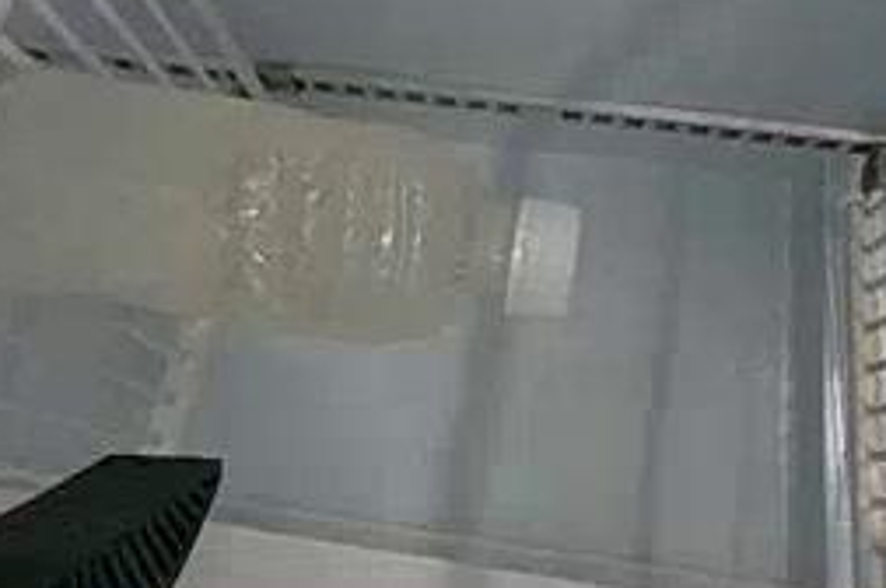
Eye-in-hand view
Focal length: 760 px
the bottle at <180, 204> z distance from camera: 7 inches
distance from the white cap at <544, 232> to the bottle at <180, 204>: 3 inches
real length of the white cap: 1 inch
